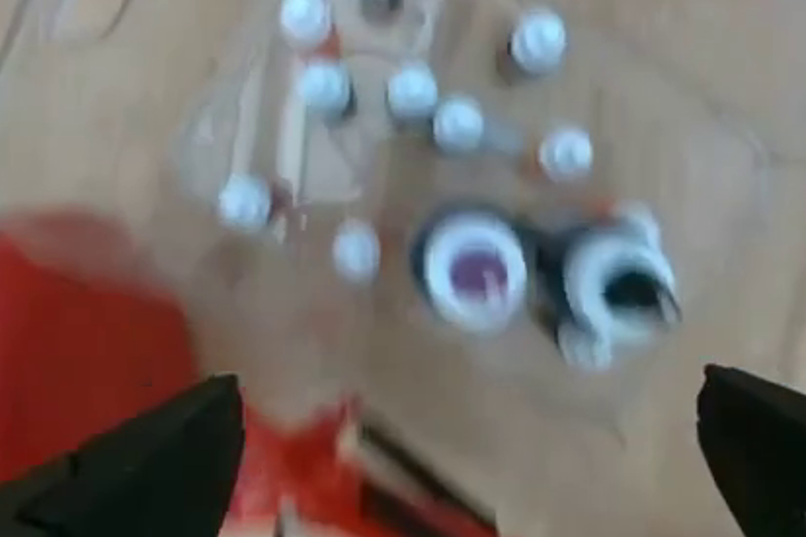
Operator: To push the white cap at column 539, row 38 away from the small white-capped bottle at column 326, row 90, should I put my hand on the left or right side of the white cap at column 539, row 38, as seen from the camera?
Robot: Left
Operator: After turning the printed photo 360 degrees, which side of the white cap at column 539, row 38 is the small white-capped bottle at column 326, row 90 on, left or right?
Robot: Left
